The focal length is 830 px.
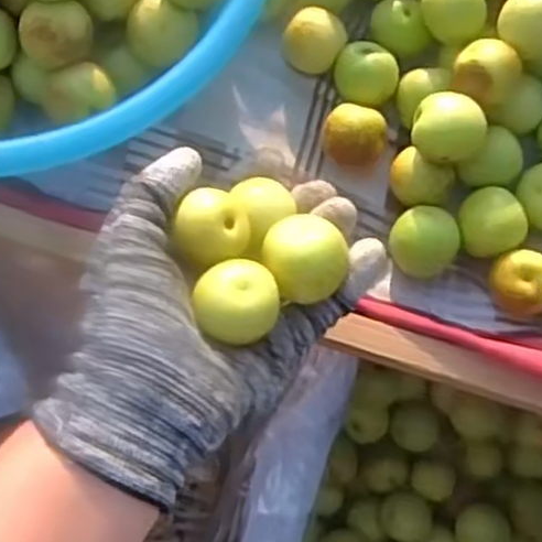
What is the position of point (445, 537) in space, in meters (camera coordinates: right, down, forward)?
(0.113, 0.171, 0.560)

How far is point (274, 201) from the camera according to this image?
35.4cm

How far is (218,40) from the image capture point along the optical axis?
1.167 ft

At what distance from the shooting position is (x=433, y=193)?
41.1 cm

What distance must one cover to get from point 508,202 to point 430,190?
37 mm

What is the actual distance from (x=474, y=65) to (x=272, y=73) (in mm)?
106

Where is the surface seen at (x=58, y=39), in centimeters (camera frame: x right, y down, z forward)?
(-9.8, -10.8, 37.5)

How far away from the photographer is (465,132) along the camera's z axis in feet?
1.275

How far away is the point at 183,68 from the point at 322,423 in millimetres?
255

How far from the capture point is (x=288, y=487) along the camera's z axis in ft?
1.673

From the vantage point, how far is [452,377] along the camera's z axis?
1.321ft

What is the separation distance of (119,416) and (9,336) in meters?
0.261

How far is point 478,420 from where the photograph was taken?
1.815ft

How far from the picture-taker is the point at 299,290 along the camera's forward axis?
0.331m

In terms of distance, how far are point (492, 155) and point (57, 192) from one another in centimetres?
22.0

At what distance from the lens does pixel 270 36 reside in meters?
0.436

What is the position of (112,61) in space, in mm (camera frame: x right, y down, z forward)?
(-78, -104, 402)
